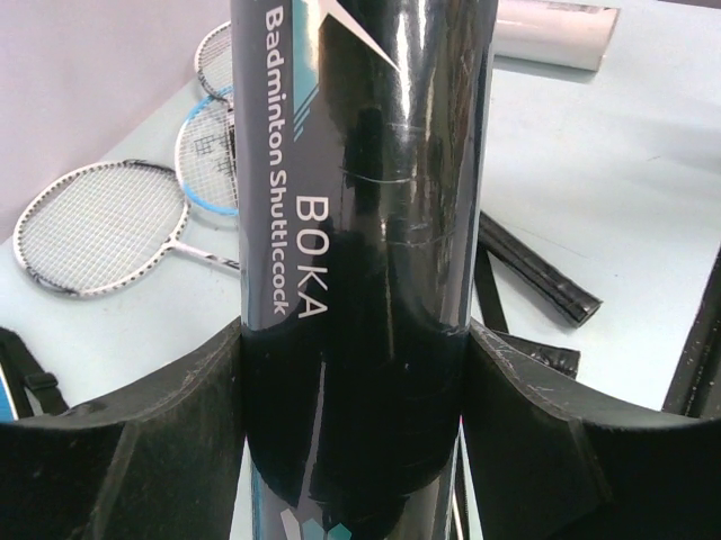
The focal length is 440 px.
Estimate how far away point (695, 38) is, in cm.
53.2
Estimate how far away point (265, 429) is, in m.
0.114
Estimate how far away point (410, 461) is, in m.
0.109
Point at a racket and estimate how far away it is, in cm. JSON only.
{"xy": [91, 235], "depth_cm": 51.9}
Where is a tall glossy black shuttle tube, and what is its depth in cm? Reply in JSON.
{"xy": [362, 95], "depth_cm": 8.8}
